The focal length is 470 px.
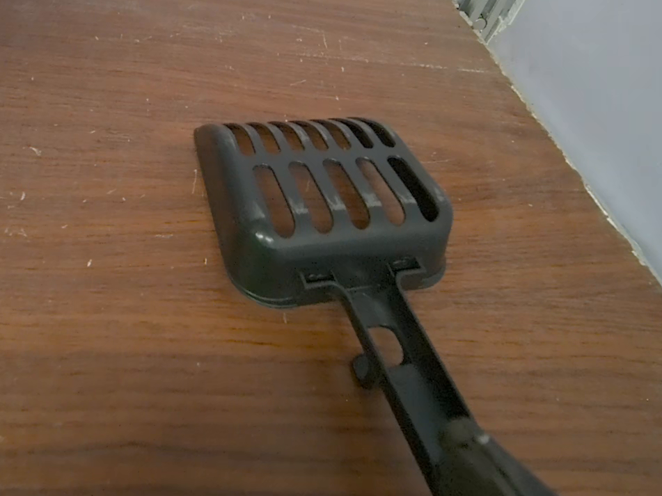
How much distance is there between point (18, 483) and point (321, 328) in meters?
0.115

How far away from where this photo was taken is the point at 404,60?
337 mm

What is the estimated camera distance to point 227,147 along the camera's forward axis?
200 mm

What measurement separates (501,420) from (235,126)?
152 millimetres

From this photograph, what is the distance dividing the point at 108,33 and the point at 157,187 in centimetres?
12.6

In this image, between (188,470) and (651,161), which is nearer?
(188,470)

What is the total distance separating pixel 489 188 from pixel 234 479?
19.7 cm

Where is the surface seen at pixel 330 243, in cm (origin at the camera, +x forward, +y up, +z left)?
(18.3, 0.2, 0.2)

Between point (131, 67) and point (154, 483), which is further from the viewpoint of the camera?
point (131, 67)

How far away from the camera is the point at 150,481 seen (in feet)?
0.476

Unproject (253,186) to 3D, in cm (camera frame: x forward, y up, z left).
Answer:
(18.9, 2.4, 3.3)

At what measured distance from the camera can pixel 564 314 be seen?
24.6 centimetres

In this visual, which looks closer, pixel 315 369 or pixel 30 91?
pixel 315 369

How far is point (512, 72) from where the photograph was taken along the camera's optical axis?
0.446m

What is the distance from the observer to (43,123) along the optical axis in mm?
202

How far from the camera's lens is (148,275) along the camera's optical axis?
180mm

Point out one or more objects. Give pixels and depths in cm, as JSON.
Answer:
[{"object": "dark grey slotted plastic scoop", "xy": [326, 195], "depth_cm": 19.6}]

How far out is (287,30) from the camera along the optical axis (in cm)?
31.7
